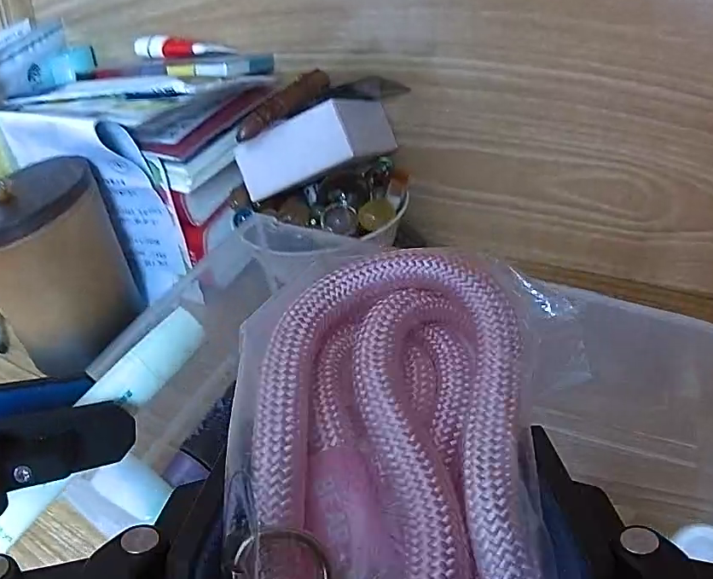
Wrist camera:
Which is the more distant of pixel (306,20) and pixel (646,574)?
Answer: pixel (306,20)
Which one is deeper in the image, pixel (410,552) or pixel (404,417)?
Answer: pixel (404,417)
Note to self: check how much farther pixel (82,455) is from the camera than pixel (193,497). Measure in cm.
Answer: about 3.6 centimetres
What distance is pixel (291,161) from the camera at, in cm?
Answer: about 28.5 centimetres
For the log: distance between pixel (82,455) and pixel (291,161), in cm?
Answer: about 20.1 centimetres
